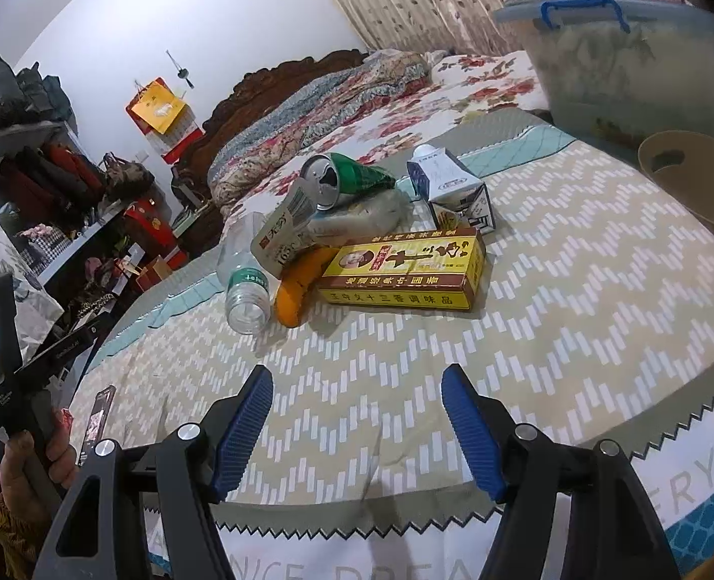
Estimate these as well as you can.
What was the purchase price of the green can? The price of the can cannot be determined from the photo.
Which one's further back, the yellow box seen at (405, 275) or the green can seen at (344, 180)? The green can
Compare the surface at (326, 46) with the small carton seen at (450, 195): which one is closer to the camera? The small carton seen at (450, 195)
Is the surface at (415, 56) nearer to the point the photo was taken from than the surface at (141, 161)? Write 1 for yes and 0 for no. 1
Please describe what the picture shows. The picture shows an open two-jawed gripper in front of a small pile of items, including a yellow and brown box, a clear plastic bottle, a green can and an orange object, on a patterned bed covering in a cluttered bedroom.
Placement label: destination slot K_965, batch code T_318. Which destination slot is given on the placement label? The destination slot given on the label is K_965.
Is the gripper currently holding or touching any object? The gripper is not holding anything, as its two jaws are open and the space between them is empty.
